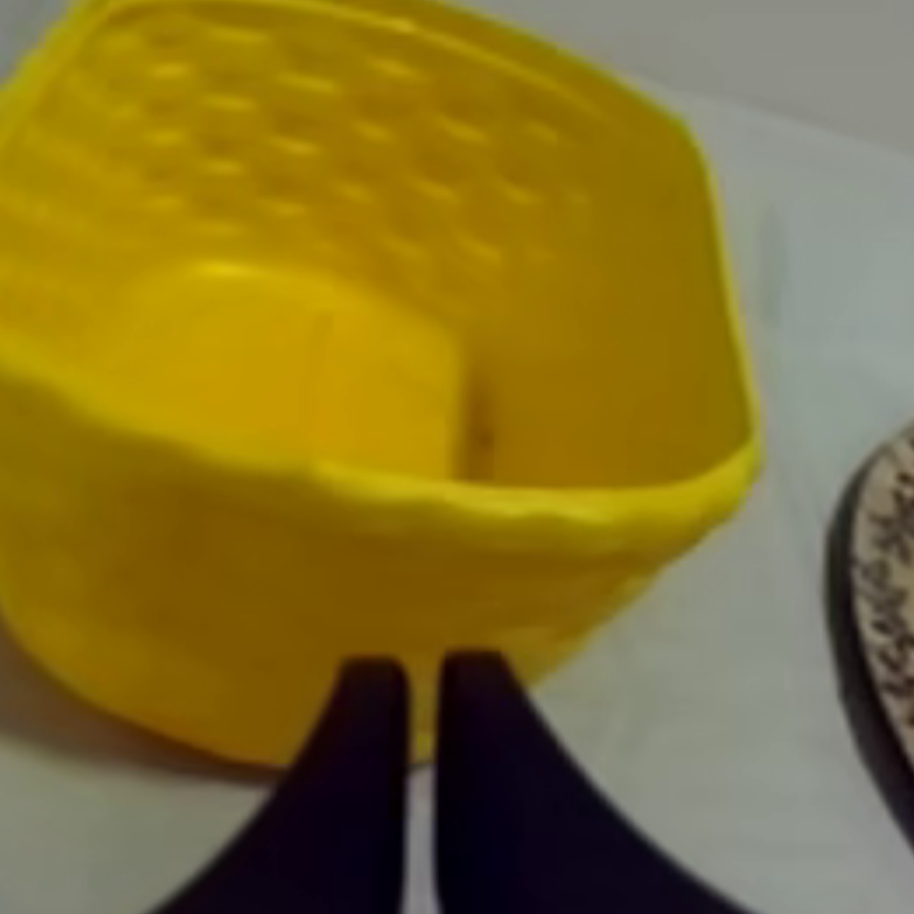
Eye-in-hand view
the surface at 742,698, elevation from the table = 0 cm
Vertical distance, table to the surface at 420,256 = 2 cm
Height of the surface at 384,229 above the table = 3 cm
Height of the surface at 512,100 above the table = 9 cm
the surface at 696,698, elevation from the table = 0 cm
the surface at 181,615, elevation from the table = 6 cm
